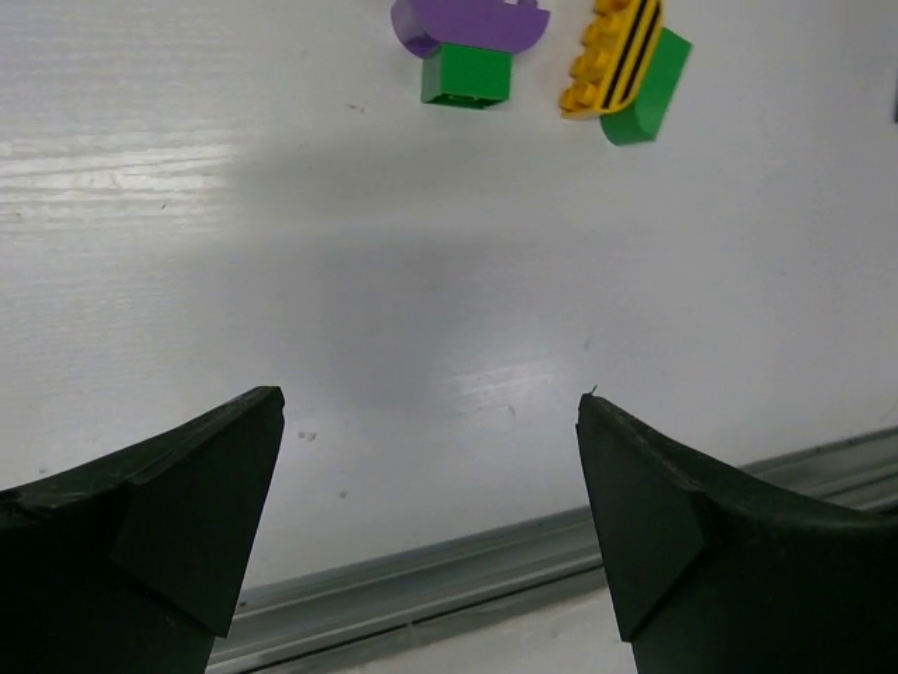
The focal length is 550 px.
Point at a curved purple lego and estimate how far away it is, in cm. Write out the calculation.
Pixel: (487, 24)
Opposite edges: (394, 29), (545, 29)
Size in pixels = 545 - 394 = 151 px
True size ≈ 6.5 cm
Depth = focal length · true size / size in pixels = 550 · 6.5 / 151 = 23.7 cm
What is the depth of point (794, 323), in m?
0.367
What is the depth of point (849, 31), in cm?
32.0
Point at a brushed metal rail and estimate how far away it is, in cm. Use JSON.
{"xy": [295, 618], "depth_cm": 31.5}
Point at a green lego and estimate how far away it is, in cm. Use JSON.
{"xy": [634, 125], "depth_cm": 26.3}
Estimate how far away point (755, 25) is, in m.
0.300
